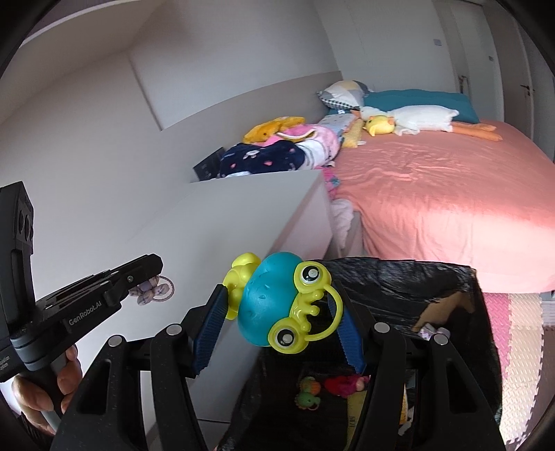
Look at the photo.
(1) From where the camera stands, is the pink sheet located at (444, 194) or the point at (335, 297) closer?
Solution: The point at (335, 297)
(2) depth from camera for the black-lined trash bin located at (399, 278)
I need it in mm. A rough figure will do. Don't use digits.
Solution: Three hundred millimetres
(3) When you look at this picture and think about how far things are from the camera, which would you say is nearer, the point at (203, 249) or the point at (257, 367)?
Solution: The point at (257, 367)
(4) Let me know the depth of the point at (237, 297). I need it in mm. A rough figure will do. Don't use digits.
Solution: One hundred fourteen millimetres
(5) Between the point at (266, 352) and the black-lined trash bin located at (399, 278), how far is it? I need it in mm. A rough figure will do. Don't use digits.
Solution: Two hundred thirty-seven millimetres
(6) How far is it from the pink sheet located at (444, 194) over to the point at (335, 297)? I need it in mm. A rough figure will do. Don't use digits.
Solution: Eight hundred thirty-five millimetres
